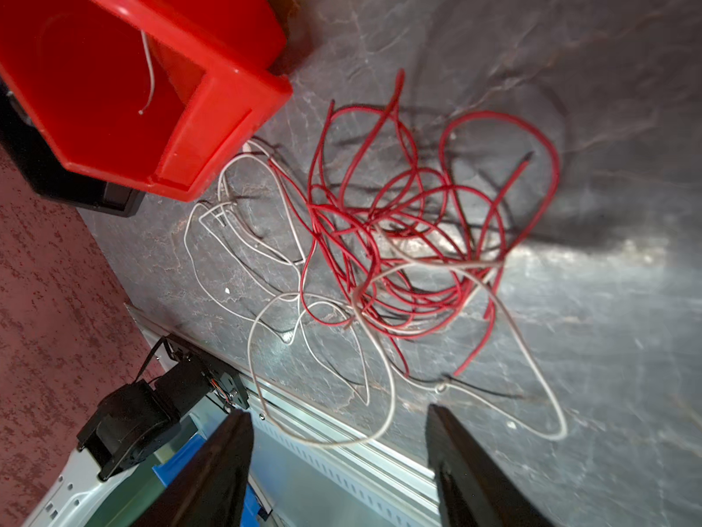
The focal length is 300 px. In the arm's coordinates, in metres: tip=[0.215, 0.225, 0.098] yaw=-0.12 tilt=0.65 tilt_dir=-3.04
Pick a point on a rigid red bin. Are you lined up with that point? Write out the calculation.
Rigid red bin: pixel (64, 50)
Going straight down, the gripper lands at: (435, 285)
Offset right in the image ≈ -0.211 m
Offset up in the image ≈ 0.092 m
Image right, in the arm's axes = (cos(yaw), sin(yaw)) = (cos(-0.12), sin(-0.12)) = (0.993, -0.120)
Image up, in the arm's axes = (-sin(yaw), cos(yaw)) = (0.120, 0.993)
Move = offset right * image right + offset up * image up = -0.211 * (0.993, -0.120) + 0.092 * (0.120, 0.993) = (-0.198, 0.117) m
New position = tip + move = (0.215, 0.225) + (-0.198, 0.117) = (0.017, 0.342) m
Length of the move = sqrt((-0.198)^2 + 0.117^2) = 0.230 m
Lined up (within 0.02 m)? 0.230 >= 0.02, so no
